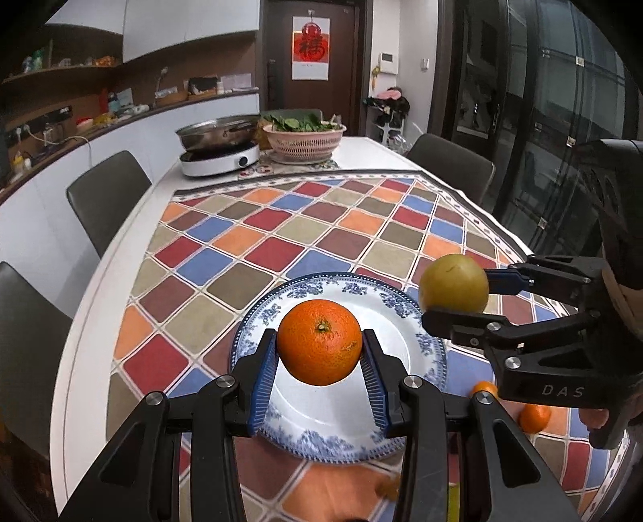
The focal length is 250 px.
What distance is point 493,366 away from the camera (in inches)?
3.34

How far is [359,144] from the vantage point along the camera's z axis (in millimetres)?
899

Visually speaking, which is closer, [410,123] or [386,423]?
[386,423]

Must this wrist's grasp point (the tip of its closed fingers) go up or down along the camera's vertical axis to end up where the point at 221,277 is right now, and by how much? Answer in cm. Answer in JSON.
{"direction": "up", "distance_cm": 2.9}

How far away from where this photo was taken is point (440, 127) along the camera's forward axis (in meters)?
1.467

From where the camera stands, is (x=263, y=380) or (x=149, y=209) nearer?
(x=263, y=380)

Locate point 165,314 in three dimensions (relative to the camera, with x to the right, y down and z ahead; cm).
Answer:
(-19.3, 5.2, 26.6)

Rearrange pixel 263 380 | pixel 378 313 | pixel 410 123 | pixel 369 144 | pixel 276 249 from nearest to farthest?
pixel 263 380, pixel 378 313, pixel 276 249, pixel 369 144, pixel 410 123

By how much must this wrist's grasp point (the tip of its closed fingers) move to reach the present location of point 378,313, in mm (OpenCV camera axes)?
(68, 11, 143)

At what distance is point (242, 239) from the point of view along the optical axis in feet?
1.256

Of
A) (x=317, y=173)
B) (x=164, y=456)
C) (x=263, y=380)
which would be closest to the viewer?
(x=164, y=456)

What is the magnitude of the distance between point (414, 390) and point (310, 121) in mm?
831

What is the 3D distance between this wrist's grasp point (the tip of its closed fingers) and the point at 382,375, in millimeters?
54

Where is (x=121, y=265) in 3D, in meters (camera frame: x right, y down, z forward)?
(-0.342, -0.014, 0.330)

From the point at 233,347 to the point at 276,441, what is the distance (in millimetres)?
101

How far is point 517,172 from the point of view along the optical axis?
0.977 metres

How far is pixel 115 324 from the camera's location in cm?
24.3

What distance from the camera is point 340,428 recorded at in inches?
7.03

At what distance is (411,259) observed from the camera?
13.94 inches

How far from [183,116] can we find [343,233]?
1678 millimetres

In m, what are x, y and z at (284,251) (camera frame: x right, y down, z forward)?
(-0.051, -0.033, 0.362)

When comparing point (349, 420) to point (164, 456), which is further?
point (349, 420)

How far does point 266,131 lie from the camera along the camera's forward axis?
1.958 ft

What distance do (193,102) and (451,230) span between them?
1774mm

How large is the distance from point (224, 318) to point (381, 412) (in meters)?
0.236

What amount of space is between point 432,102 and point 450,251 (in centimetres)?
170.4

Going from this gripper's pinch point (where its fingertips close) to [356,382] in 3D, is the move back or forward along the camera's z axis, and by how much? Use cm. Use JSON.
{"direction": "forward", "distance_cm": 8.4}
